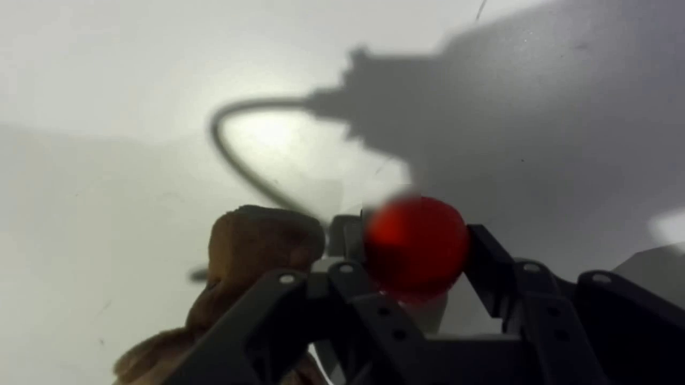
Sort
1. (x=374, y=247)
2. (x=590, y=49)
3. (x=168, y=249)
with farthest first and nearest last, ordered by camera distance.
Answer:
(x=168, y=249) → (x=590, y=49) → (x=374, y=247)

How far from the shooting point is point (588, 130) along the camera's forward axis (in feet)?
0.616

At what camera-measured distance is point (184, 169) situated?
0.637ft

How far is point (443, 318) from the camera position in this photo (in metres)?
0.208

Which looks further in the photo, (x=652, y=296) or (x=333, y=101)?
(x=333, y=101)

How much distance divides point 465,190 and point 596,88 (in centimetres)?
7.6

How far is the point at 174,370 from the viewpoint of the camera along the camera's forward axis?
0.084 meters

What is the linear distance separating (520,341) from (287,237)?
0.109 meters

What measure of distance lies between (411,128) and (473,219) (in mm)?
56

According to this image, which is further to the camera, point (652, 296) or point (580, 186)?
point (580, 186)

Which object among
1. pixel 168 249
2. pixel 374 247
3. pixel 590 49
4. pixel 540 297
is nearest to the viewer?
pixel 540 297

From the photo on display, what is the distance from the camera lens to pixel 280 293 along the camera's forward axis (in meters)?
0.110

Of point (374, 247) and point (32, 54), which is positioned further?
point (32, 54)

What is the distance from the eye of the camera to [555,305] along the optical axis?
0.323 ft

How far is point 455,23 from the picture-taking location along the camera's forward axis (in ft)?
0.586

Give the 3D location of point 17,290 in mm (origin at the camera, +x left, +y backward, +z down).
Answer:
(174, -209, 51)

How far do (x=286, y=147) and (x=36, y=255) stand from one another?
144mm

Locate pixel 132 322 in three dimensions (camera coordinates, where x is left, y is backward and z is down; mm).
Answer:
(114, -211, 69)

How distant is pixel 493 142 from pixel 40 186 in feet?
0.739

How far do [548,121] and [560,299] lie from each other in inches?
4.46

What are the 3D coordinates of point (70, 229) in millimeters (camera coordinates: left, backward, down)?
(140, -201, 17)

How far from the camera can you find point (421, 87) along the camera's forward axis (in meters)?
0.185

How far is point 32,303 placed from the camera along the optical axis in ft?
0.690
